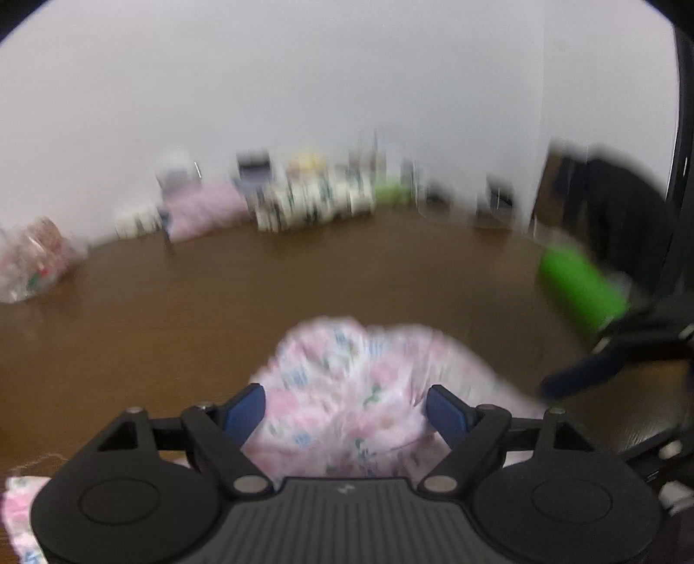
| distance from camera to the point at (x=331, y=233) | 0.49 m |
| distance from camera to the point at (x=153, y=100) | 0.44 m |
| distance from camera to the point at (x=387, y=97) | 0.67 m |
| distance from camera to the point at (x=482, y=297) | 0.35 m |
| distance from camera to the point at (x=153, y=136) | 0.48 m |
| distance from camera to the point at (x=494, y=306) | 0.34 m |
